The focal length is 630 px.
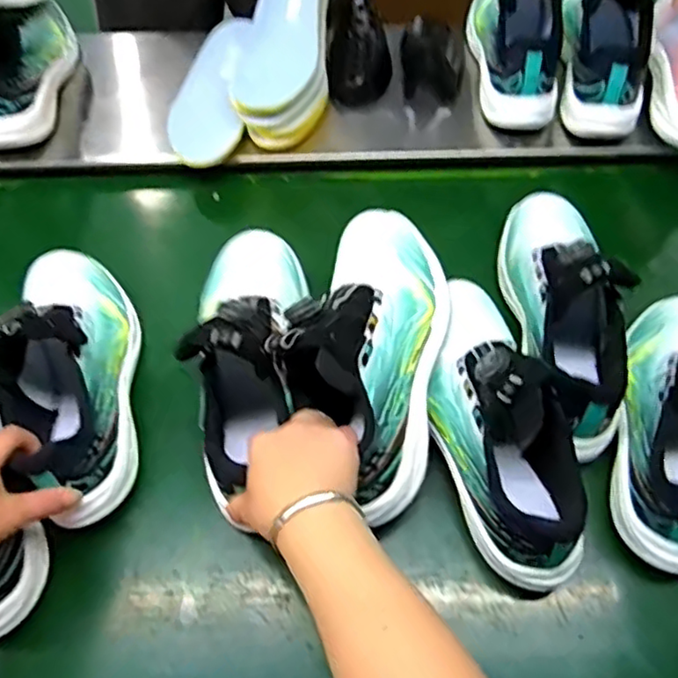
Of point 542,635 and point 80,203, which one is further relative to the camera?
point 80,203

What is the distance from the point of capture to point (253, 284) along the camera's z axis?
540 millimetres

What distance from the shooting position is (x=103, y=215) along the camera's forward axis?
2.409ft

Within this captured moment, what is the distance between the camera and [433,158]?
69.9 centimetres

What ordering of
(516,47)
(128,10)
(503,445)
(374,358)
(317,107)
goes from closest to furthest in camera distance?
(374,358) → (503,445) → (516,47) → (317,107) → (128,10)

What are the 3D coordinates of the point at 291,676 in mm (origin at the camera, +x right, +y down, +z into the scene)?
(-34, 243, 468)

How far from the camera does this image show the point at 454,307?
1.783ft

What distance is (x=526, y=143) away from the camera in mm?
696

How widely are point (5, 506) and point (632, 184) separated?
0.761 m

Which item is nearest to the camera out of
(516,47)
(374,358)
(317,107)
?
(374,358)

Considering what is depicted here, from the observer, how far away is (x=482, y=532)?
0.480 m

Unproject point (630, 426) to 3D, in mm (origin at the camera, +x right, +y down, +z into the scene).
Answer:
(233, 70, 502)

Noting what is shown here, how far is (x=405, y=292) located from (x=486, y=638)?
269 millimetres

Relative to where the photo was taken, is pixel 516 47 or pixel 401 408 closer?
pixel 401 408

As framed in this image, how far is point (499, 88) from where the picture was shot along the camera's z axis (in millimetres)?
675

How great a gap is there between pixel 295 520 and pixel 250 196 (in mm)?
449

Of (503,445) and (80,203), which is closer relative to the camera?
(503,445)

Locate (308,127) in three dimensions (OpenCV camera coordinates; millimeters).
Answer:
(-34, -234, 693)

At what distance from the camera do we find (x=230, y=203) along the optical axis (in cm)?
72.1

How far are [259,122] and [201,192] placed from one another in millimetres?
106

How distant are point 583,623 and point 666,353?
0.224 meters

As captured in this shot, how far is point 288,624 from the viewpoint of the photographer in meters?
0.482

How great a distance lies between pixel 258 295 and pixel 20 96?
388 millimetres
